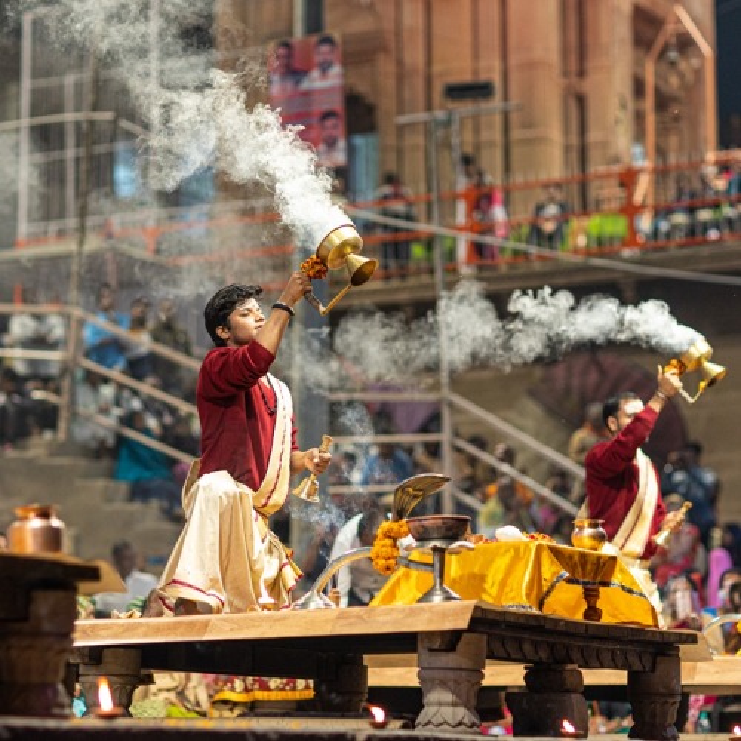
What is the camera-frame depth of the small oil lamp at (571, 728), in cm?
1267.5
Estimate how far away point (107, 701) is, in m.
9.414
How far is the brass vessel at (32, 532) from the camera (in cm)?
916.1
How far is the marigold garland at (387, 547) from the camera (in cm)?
1286.2
